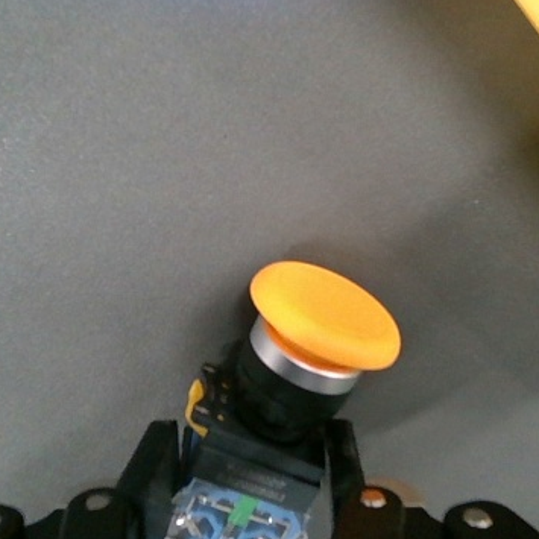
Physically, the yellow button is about 39 mm in length.
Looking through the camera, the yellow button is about 137 mm away.
